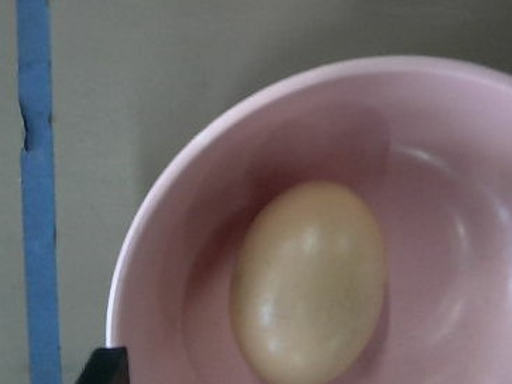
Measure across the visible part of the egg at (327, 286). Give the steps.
True size ≈ 4.2 cm
Opposite edges: (232, 286), (384, 286)
Size in the image = 384 − 232 = 152 px
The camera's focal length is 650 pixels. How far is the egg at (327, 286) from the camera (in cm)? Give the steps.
Depth = focal length × true size ÷ size in the image = 650 × 4.2 ÷ 152 = 18.0 cm
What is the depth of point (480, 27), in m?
0.198
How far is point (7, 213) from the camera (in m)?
0.204
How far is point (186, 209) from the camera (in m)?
0.168
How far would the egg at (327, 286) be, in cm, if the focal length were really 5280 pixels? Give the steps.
Depth = focal length × true size ÷ size in the image = 5280 × 4.2 ÷ 152 = 145.9 cm
